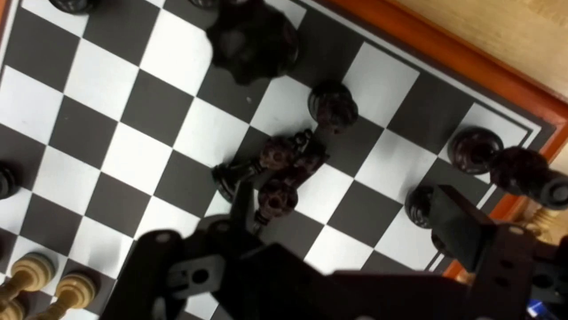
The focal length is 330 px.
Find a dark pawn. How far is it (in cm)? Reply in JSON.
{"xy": [332, 106], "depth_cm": 15.8}
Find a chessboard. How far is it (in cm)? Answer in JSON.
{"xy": [127, 116], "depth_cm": 21.8}
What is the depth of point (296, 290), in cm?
7.9
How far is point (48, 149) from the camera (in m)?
0.227
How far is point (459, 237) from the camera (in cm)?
13.5
